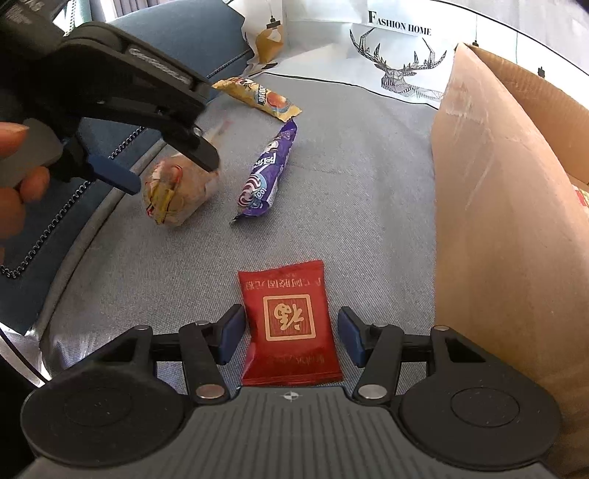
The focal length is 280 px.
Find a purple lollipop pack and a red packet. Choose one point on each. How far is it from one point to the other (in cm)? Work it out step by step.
Purple lollipop pack: at (256, 198), depth ≈ 19.8 cm
Red packet: at (291, 350), depth ≈ 13.2 cm
Difference across the image ≈ 9.1 cm
Depth difference = 19.8 - 13.2 = 6.6 cm
Straight-line distance = sqrt(difference across the image^2 + depth difference^2) = sqrt(9.1^2 + 6.6^2) = 11.2 cm
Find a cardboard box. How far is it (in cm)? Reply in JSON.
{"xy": [508, 135], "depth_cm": 9.7}
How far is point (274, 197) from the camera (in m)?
0.228
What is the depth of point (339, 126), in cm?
29.1
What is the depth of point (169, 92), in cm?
10.5
